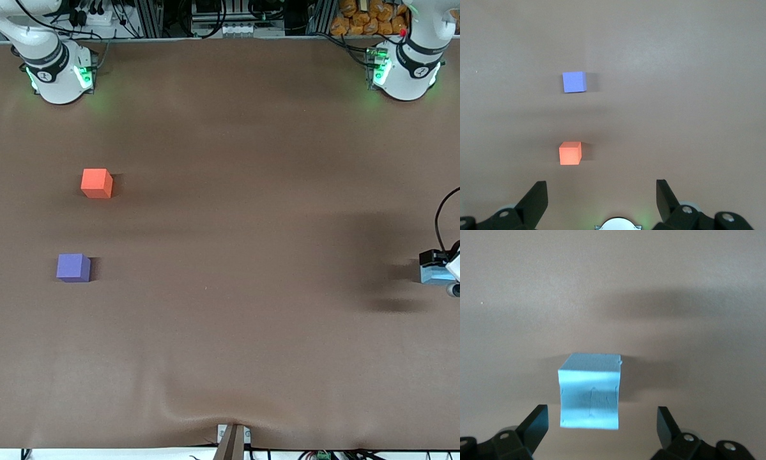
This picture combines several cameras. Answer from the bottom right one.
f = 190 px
how far sideways is the small sky-blue matte cube at (589, 392) from the tool tip

0.5 inches left

which way in the cam pic up or down so the jaws face the small sky-blue matte cube at (589, 392)

up

